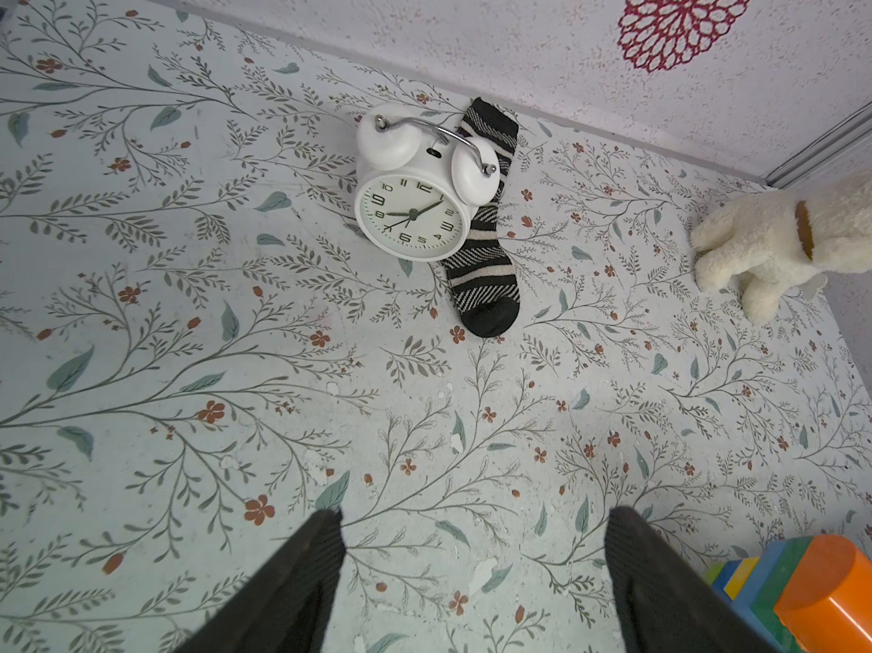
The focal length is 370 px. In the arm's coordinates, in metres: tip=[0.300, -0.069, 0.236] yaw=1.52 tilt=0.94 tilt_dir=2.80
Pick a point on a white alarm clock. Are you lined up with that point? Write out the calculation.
White alarm clock: pixel (426, 170)
Going straight down, the gripper lands at: (375, 506)
Error right in the image ≈ -0.001 m
Error up in the image ≈ 0.220 m
Image right, in the arm's axes = (cos(yaw), sin(yaw)) = (cos(1.52), sin(1.52)) = (0.051, 0.999)
Image up, in the arm's axes = (-sin(yaw), cos(yaw)) = (-0.999, 0.051)
Move = error right × image right + error up × image up = -0.001 × (0.051, 0.999) + 0.220 × (-0.999, 0.051) = (-0.220, 0.010) m
New position = tip + move = (0.300, -0.069) + (-0.220, 0.010) = (0.080, -0.059) m
Distance to move = √((-0.220)² + 0.010²) = 0.220 m
Lined up (within 0.02 m)? 0.220 ≥ 0.02, so no
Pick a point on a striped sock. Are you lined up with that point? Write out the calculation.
Striped sock: pixel (482, 276)
Going straight down, the gripper lands at: (375, 506)
Error right in the image ≈ 0.083 m
Error up in the image ≈ 0.203 m
Image right, in the arm's axes = (cos(yaw), sin(yaw)) = (cos(1.52), sin(1.52)) = (0.051, 0.999)
Image up, in the arm's axes = (-sin(yaw), cos(yaw)) = (-0.999, 0.051)
Move = error right × image right + error up × image up = 0.083 × (0.051, 0.999) + 0.203 × (-0.999, 0.051) = (-0.199, 0.093) m
New position = tip + move = (0.300, -0.069) + (-0.199, 0.093) = (0.101, 0.024) m
Distance to move = √((-0.199)² + 0.093²) = 0.220 m
Lined up (within 0.02 m)? 0.220 ≥ 0.02, so no
